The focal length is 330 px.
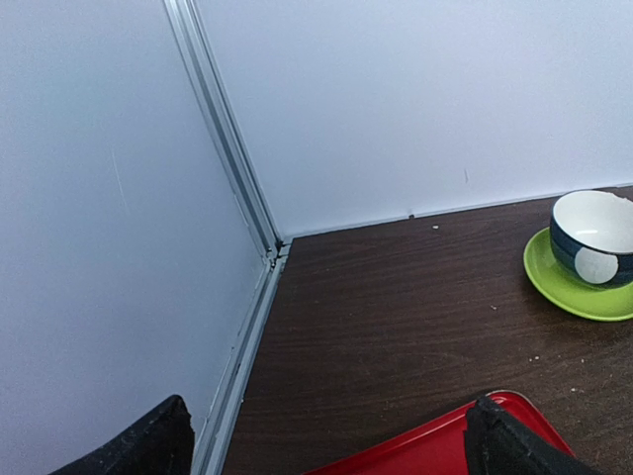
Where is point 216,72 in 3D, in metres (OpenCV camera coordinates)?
(-0.149, -0.239, 0.397)

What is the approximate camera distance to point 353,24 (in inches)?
13.86

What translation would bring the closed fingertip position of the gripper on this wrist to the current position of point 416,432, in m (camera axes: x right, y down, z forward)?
(0.064, 0.077, 0.111)

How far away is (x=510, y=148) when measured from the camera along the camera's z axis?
406 millimetres

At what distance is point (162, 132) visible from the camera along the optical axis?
0.313 meters

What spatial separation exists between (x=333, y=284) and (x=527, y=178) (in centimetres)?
32.8

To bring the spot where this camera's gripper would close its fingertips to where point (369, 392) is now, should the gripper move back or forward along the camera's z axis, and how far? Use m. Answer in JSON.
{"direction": "forward", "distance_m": 0.156}

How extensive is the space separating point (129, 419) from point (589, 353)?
368 millimetres

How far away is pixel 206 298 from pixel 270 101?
26.8cm

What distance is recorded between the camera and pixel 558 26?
30.1 cm

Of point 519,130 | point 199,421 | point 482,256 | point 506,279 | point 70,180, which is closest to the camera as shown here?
point 70,180

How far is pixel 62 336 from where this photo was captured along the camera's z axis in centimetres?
16.5

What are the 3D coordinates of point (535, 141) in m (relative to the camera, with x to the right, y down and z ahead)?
(0.301, -0.152, 0.393)

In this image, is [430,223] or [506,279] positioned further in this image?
[430,223]

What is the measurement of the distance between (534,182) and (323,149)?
0.319 metres

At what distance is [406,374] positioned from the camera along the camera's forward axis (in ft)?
0.831

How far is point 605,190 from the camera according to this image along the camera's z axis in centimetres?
38.7

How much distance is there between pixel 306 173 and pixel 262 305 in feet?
0.649

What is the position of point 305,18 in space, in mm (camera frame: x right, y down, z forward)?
(-25, -290, 353)

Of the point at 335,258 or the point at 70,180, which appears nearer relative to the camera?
the point at 70,180

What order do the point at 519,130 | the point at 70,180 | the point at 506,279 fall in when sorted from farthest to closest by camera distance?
the point at 519,130 > the point at 506,279 > the point at 70,180

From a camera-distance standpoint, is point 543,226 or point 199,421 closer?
point 199,421

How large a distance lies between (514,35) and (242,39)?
1.181 ft

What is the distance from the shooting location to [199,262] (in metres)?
0.349

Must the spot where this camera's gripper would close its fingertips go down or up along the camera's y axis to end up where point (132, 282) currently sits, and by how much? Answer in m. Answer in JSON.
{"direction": "up", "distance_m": 0.024}

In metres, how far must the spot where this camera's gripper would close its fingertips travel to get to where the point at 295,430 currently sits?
0.169

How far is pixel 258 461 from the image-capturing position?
216 millimetres
